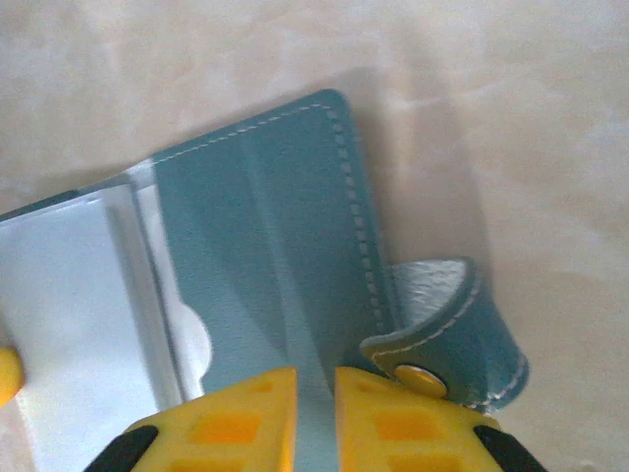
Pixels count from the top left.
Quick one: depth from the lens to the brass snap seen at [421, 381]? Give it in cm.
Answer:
7.6cm
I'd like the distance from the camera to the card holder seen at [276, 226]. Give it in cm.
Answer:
9.1cm
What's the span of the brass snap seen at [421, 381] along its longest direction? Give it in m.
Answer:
0.010m
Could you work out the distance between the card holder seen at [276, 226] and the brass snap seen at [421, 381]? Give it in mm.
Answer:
46mm
